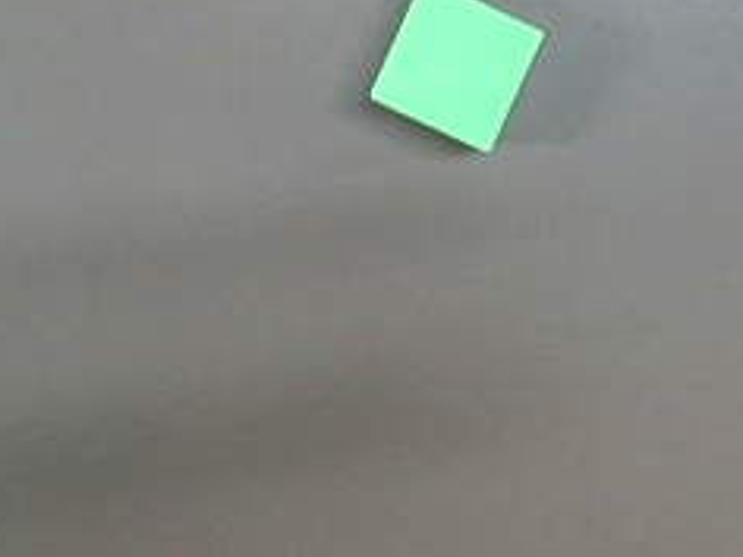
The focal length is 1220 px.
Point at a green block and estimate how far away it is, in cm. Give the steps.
Location: (454, 70)
Opposite edges: (428, 128), (484, 4)
Span in pixels = √((484 - 428)² + (128 - 4)²) = 136 px
True span ≈ 6.1 cm
Depth = focal length · true span / span in pixels = 1220 · 6.1 / 136 = 54.7 cm
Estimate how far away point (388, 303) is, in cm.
62.3
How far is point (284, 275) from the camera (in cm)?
61.9
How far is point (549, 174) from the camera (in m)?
0.616
